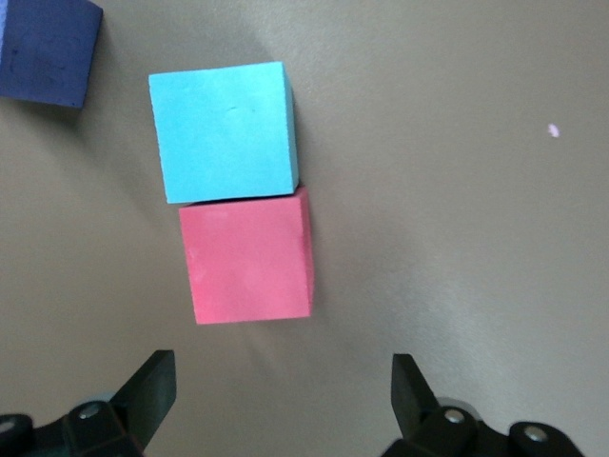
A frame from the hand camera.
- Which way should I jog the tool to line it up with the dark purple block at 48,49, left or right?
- left
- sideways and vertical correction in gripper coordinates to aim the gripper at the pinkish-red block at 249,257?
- left by 1.8 centimeters / up by 4.8 centimeters
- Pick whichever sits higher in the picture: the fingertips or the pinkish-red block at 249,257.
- the pinkish-red block at 249,257
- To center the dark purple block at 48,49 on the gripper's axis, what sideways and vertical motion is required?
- left by 12.1 centimeters / up by 15.2 centimeters
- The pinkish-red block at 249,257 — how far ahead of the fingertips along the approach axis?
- 2.3 centimeters
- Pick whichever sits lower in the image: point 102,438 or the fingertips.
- point 102,438
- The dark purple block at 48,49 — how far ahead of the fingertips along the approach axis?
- 3.4 centimeters
